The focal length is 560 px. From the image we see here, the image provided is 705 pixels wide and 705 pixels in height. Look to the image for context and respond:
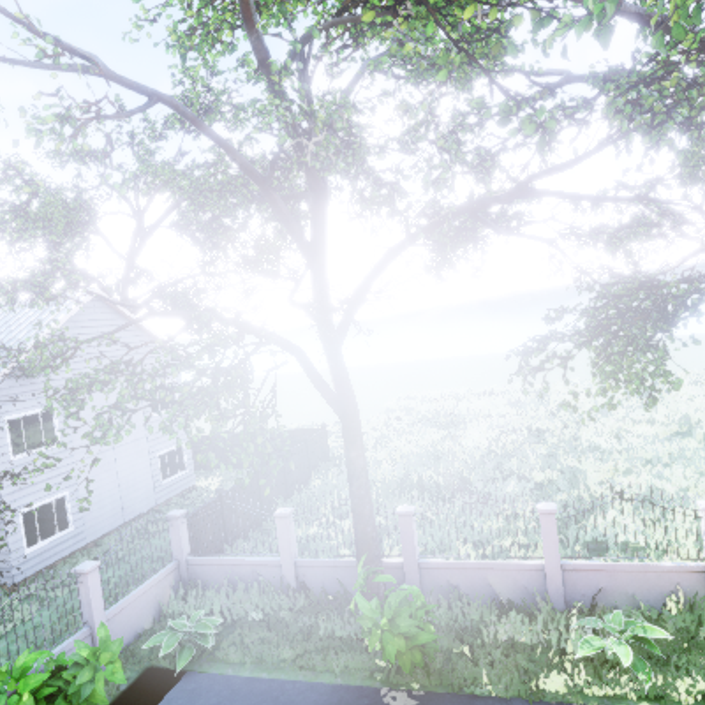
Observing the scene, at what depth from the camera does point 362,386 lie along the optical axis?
62.0m

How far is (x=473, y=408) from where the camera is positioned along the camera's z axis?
3874 cm

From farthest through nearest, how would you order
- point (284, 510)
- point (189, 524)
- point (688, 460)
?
point (688, 460) > point (189, 524) > point (284, 510)

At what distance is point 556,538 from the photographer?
12.7 metres

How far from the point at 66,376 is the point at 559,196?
58.1ft

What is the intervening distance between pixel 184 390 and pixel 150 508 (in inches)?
680

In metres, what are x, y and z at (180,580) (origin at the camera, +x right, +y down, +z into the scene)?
(-4.80, 6.40, 15.83)

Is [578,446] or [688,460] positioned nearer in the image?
[688,460]

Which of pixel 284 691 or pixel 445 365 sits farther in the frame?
pixel 445 365

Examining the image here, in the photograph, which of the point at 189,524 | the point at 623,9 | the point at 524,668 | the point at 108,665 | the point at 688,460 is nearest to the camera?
the point at 623,9

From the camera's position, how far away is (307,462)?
25.3m

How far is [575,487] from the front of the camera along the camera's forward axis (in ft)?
68.6

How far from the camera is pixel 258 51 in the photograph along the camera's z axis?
9658 millimetres

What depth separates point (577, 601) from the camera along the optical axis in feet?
41.5

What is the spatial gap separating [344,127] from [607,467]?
1944 cm

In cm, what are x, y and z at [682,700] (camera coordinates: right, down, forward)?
(574, 606, 981)

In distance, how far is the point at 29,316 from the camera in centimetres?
2071

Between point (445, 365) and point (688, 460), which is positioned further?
point (445, 365)

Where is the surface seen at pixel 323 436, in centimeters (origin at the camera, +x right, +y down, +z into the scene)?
(-140, 409, 2742)

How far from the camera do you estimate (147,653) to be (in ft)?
43.9

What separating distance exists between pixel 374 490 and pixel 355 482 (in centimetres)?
1033

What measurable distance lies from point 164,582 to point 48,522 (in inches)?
248

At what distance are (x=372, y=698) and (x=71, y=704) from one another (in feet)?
18.6
